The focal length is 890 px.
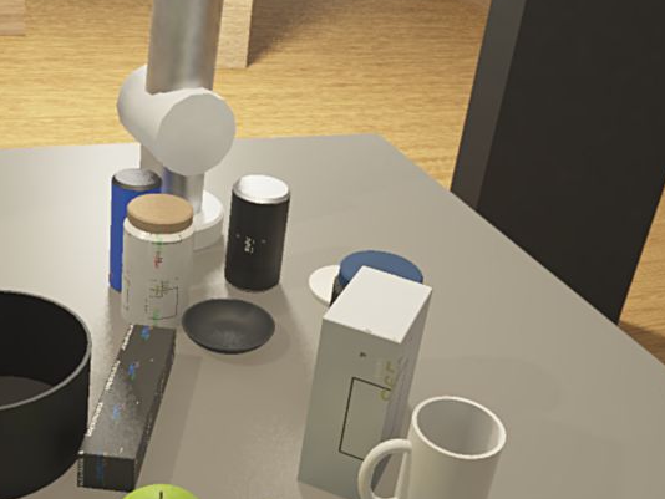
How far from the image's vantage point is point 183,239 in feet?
2.919

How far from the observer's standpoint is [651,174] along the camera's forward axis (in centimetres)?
210.3

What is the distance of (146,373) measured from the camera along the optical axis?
0.811 metres

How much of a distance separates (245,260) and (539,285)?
0.391m

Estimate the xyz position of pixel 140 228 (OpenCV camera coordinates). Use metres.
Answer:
(-0.189, -0.021, 0.877)

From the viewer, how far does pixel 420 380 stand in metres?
0.924

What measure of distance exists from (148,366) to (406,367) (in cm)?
24.4

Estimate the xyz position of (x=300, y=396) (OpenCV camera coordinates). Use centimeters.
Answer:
(-3.1, 14.4, 87.3)

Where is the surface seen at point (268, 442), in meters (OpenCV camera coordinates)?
(-0.058, 0.175, 0.808)

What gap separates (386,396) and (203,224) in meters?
0.459

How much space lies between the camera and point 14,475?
0.696 meters

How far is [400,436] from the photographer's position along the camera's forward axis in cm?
84.1

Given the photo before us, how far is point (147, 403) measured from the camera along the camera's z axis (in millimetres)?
775

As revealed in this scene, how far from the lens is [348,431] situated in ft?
2.384

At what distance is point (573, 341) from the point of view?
1.032 meters

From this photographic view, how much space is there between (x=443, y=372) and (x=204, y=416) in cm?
26.3
